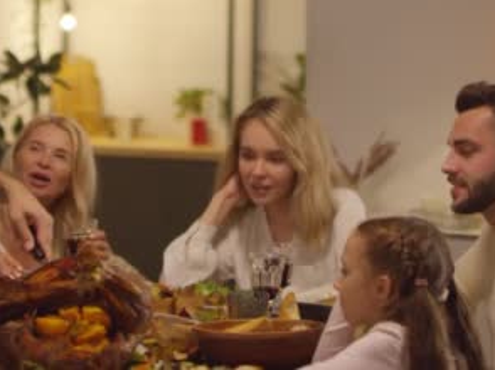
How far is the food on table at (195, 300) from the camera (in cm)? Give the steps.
Opposite edges: (153, 300), (228, 300)
True span ~ 14.8 cm
Span in the image = 228 - 153 = 75 px
Focal length ~ 1560 px
Distance from the camera = focal length * true span / span in the image = 1560 * 14.8 / 75 = 307.8 cm
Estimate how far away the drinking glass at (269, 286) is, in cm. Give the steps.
Opposite edges: (273, 249), (273, 315)
True span ~ 12.6 cm
Span in the image = 315 - 249 = 66 px
Distance from the camera = focal length * true span / span in the image = 1560 * 12.6 / 66 = 297.8 cm
